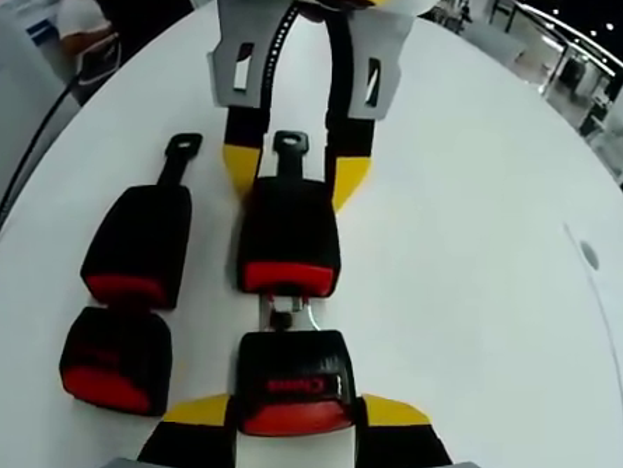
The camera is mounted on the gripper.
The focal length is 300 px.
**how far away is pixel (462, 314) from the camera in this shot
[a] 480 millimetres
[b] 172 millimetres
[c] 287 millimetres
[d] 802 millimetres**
[b] 172 millimetres

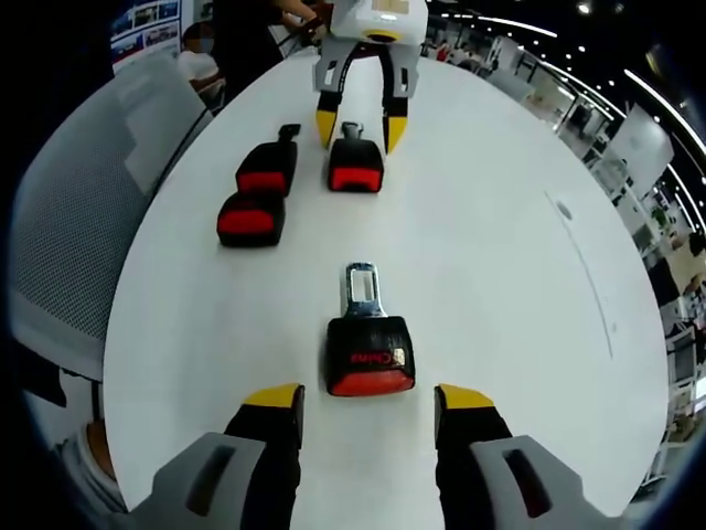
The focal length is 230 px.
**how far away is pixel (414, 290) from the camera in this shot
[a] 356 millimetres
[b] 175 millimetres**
[b] 175 millimetres

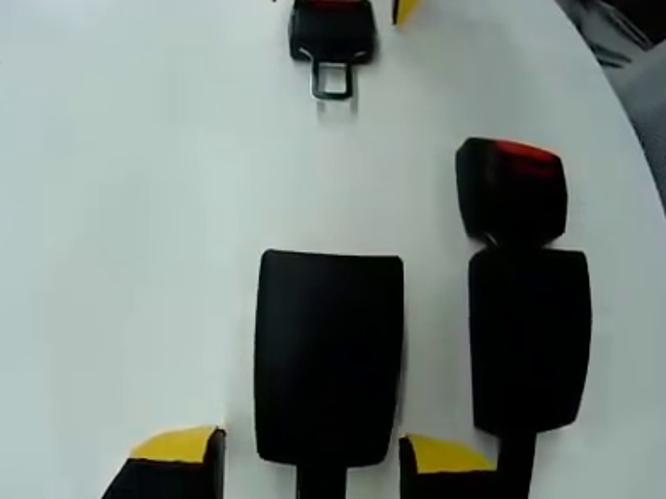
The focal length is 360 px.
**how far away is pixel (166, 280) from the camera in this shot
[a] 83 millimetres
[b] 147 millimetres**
[b] 147 millimetres

